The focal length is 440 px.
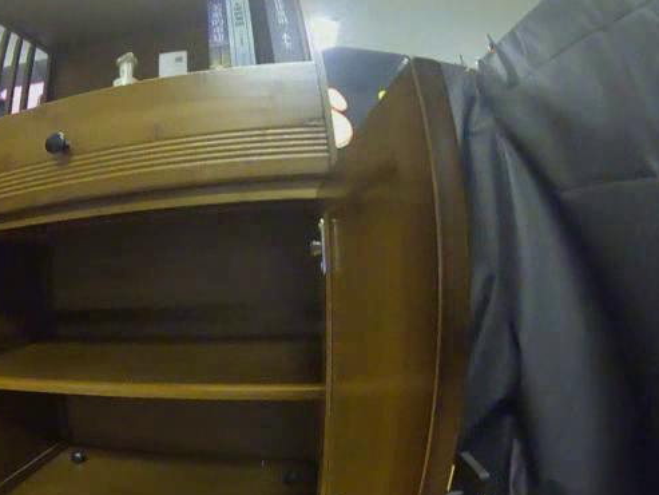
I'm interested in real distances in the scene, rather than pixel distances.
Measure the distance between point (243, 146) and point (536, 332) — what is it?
0.97 m

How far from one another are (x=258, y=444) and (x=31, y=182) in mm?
679

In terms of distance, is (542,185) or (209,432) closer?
(209,432)

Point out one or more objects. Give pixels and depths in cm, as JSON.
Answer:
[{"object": "inner shelf", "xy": [138, 371], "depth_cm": 48.6}]

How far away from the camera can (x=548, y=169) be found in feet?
3.54

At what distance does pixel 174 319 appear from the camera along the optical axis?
2.404 ft

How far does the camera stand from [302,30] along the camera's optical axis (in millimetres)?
520

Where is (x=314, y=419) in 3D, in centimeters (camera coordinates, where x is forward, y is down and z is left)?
(77.0, 37.3, 1.7)

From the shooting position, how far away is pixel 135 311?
0.73 meters

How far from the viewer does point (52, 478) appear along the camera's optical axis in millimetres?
565

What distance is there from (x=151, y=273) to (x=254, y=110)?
45.5 centimetres

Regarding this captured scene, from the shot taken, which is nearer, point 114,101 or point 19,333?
point 114,101

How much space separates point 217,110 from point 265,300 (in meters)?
0.43

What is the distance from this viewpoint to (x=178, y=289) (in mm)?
737

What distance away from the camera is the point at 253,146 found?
41.8cm

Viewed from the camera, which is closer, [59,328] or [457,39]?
[59,328]

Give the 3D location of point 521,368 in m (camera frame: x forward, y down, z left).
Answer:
(1.050, 0.332, -0.541)

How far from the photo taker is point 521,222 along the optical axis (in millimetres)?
1166
